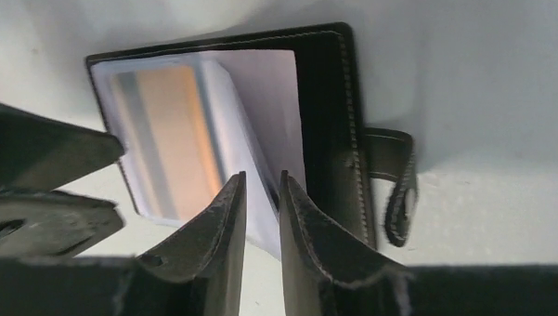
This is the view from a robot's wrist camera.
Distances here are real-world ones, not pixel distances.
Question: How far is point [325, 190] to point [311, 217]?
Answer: 2.8 inches

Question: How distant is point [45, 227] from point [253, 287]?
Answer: 4.9 inches

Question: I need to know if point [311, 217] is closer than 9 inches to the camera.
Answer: Yep

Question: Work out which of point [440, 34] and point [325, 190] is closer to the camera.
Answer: Point [440, 34]

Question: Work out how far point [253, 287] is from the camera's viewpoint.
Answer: 9.4 inches

